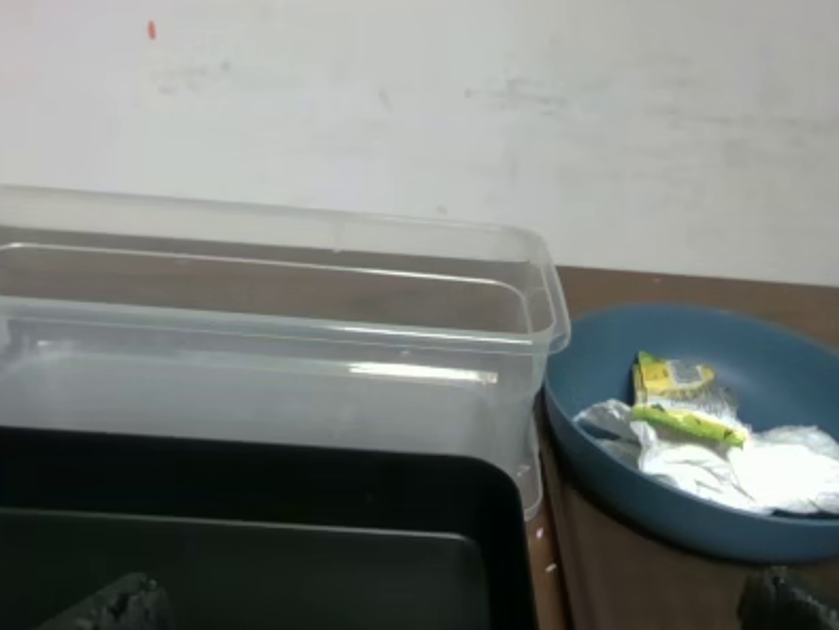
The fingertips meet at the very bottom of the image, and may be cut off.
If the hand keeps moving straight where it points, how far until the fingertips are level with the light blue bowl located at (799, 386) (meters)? roughly 0.304 meters
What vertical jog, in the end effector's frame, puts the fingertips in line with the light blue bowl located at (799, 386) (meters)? down 0.127 meters
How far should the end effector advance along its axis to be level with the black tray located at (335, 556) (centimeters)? roughly 16.9 centimeters
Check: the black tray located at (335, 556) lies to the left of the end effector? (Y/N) Y
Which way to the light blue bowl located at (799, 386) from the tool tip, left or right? right
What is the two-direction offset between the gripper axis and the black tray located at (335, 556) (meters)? left 0.052 meters, down 0.142 meters
